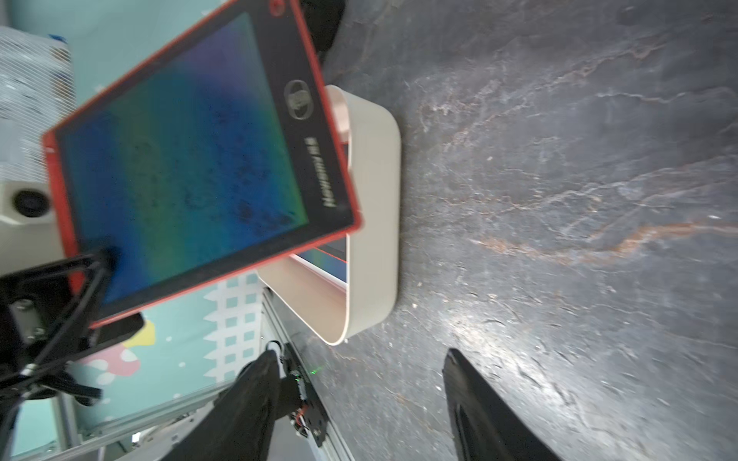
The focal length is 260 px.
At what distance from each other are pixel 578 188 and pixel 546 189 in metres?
0.017

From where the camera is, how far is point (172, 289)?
0.168 metres

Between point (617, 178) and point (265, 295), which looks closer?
point (617, 178)

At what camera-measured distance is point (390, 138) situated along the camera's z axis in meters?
0.256

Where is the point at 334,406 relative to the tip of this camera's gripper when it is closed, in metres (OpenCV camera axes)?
(-0.048, 0.233, 0.336)

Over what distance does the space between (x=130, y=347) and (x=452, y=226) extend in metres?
0.786

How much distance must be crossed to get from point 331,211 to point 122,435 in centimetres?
91.0

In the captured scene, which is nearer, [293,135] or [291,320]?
[293,135]

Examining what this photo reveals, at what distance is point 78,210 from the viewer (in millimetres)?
191

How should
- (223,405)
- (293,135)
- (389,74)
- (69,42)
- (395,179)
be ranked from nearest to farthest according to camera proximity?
(223,405), (293,135), (395,179), (389,74), (69,42)

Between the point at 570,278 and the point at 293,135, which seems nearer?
the point at 293,135

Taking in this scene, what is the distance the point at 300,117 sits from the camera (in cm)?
13.5

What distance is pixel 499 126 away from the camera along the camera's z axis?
20.0cm

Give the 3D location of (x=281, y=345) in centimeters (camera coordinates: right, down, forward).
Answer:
(-19.8, 27.5, 63.0)

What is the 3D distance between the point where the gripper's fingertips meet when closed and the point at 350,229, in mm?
61

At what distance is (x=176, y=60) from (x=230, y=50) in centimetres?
4.2

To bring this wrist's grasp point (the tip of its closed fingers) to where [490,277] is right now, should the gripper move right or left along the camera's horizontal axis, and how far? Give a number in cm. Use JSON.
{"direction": "right", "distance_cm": 10.4}

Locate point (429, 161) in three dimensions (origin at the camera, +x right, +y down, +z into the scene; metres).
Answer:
(0.067, -0.058, 0.257)

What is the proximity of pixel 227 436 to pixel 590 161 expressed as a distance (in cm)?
21.4

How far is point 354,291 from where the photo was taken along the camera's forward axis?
0.251m

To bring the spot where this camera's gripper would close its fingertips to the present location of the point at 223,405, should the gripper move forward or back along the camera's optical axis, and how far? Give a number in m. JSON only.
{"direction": "back", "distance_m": 0.027}

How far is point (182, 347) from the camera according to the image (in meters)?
0.682

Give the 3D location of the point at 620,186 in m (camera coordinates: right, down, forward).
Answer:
(0.148, -0.020, 0.148)

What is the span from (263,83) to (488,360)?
9.86 inches

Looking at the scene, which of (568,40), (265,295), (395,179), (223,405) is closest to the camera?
(223,405)

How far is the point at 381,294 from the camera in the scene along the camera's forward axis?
27.8 cm

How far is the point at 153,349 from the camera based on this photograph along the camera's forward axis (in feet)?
2.112
